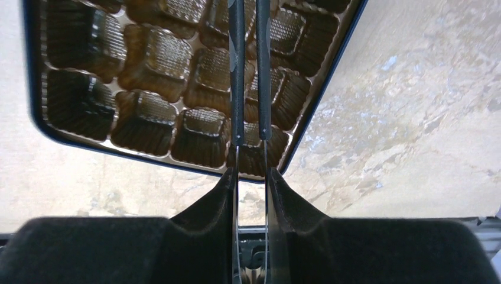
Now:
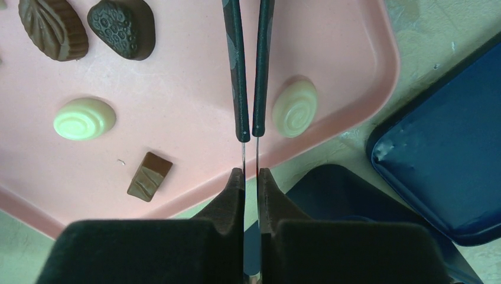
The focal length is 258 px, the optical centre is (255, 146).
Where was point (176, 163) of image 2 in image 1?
out of view
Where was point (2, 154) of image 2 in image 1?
out of view
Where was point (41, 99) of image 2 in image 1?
out of view
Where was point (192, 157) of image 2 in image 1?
out of view
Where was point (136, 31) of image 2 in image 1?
out of view
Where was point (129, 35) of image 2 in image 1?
out of view
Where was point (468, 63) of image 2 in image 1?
out of view
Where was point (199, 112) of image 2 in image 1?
out of view
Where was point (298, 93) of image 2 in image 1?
out of view
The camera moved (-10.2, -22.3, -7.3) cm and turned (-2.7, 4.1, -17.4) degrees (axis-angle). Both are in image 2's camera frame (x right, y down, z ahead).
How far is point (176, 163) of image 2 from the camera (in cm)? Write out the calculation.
Same point in image 1: out of view, so can't triangulate
Estimated depth ≈ 19.5 cm
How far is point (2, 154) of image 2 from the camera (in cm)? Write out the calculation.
Same point in image 1: out of view, so can't triangulate
Estimated depth ≈ 18.8 cm
